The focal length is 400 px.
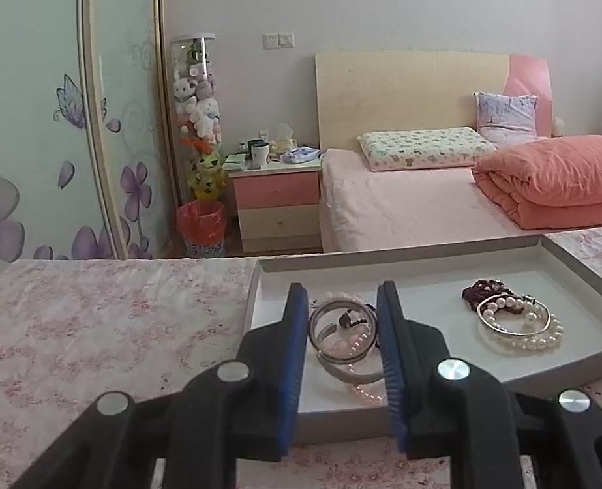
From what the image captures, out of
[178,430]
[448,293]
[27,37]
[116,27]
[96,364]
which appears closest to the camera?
[178,430]

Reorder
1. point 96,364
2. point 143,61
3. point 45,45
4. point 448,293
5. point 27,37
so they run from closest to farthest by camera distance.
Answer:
point 96,364, point 448,293, point 27,37, point 45,45, point 143,61

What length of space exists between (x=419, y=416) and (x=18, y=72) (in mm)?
1328

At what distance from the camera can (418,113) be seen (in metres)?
2.144

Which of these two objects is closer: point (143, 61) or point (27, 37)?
point (27, 37)

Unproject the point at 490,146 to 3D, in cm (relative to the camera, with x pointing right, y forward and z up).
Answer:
(94.2, 179.3, 47.7)

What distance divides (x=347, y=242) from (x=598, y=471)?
1.232 meters

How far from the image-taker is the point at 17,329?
0.358m

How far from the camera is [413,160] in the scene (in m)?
1.808

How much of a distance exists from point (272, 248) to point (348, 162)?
619mm

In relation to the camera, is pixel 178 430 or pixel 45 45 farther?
pixel 45 45

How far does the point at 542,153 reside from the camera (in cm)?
119.4

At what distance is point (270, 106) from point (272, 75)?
18.4 centimetres

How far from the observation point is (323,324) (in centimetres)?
36.1

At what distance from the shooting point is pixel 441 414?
71 mm

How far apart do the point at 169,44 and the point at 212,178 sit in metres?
0.850

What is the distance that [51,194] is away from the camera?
1151 mm

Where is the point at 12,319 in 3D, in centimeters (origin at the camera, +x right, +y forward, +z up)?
(-33.9, 37.5, -9.8)

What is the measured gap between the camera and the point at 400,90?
209.8cm

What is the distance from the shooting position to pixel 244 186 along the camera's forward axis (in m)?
2.033

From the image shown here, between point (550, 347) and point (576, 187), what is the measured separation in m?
1.060

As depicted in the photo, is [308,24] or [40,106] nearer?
[40,106]

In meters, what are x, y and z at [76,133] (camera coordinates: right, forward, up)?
(-0.850, 1.289, 0.384)
